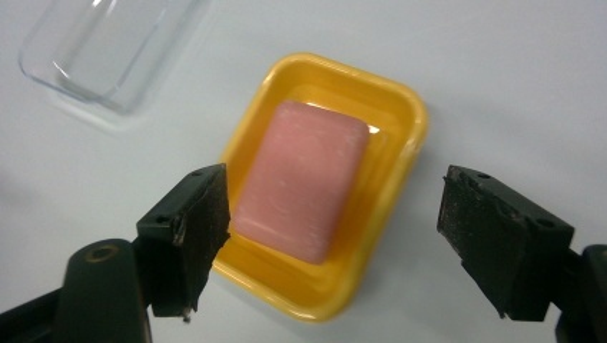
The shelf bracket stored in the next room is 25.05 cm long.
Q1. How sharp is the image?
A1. Slightly soft and blurry

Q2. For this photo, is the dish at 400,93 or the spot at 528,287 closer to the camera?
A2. the spot at 528,287

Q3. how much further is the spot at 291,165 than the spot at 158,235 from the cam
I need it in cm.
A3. 8.9 cm

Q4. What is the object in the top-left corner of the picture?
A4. A clear plastic container

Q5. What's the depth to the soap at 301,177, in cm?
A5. 15.3 cm

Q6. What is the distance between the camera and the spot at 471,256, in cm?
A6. 8.5 cm

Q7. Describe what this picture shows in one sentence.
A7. A pink block that looks like soap sits in a yellow dish on a pale surface, with black gripper fingers on either side and part of a clear container at the top left.

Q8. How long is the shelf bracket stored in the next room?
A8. The shelf bracket is 25.05 cm long.

